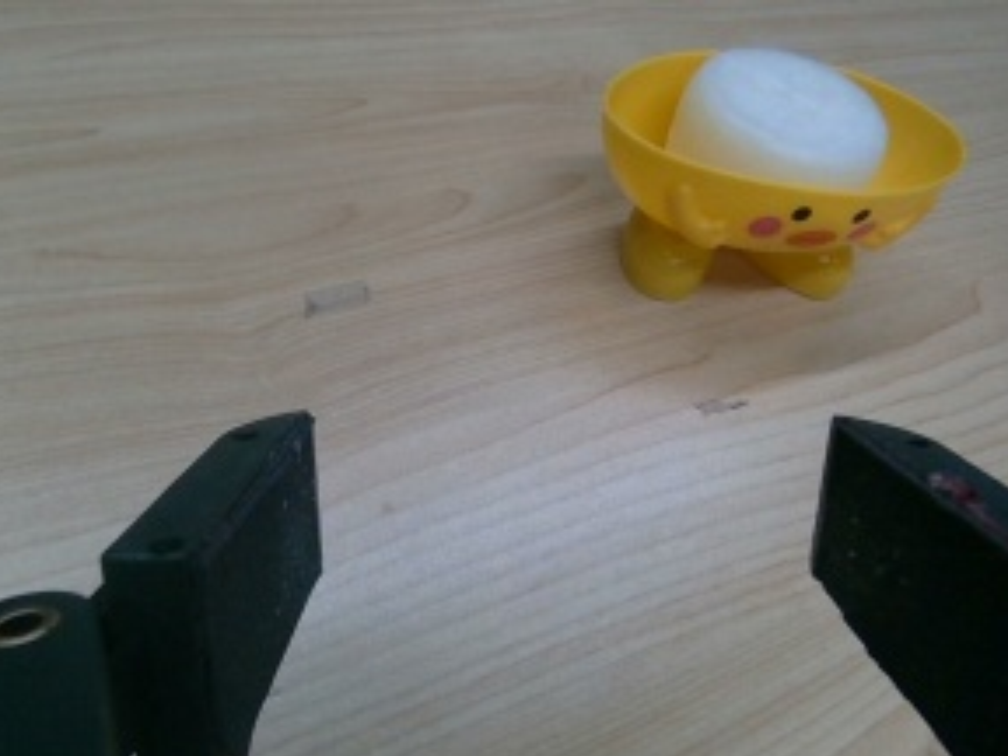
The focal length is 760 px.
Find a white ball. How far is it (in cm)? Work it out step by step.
Location: (778, 120)
Edge pixels: (688, 91), (884, 147)
Apparent size = √((884 − 688)² + (147 − 91)²) = 204 px
Actual size ≈ 6.2 cm
Distance from the camera = focal length × actual size / apparent size = 760 × 6.2 / 204 = 23.1 cm
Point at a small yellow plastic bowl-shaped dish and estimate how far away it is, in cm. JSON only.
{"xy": [708, 208], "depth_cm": 22.6}
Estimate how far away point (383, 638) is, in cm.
18.0
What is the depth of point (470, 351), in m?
0.235
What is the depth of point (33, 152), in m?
0.251
